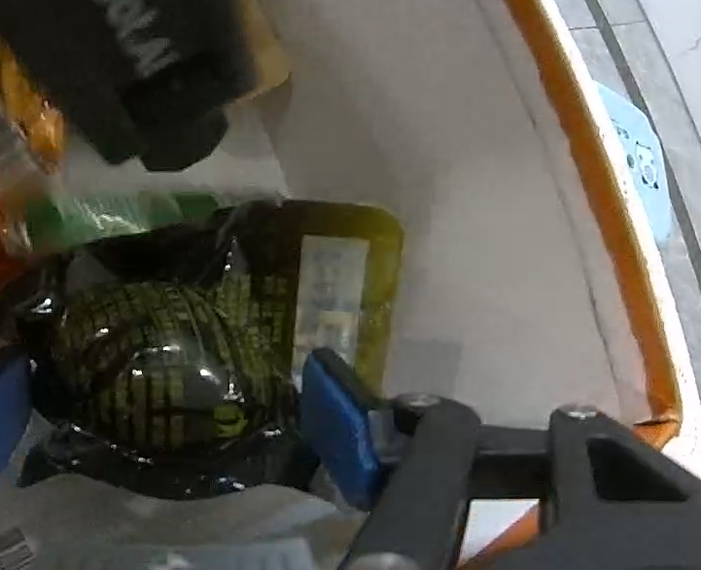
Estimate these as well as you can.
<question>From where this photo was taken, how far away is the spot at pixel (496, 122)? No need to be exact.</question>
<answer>approximately 162 mm</answer>
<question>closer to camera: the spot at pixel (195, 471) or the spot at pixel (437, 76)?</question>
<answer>the spot at pixel (195, 471)</answer>
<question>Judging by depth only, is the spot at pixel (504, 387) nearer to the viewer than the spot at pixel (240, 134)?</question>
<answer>yes</answer>
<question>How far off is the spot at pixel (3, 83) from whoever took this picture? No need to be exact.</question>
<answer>approximately 170 mm</answer>
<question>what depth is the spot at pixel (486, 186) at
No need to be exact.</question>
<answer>approximately 168 mm</answer>
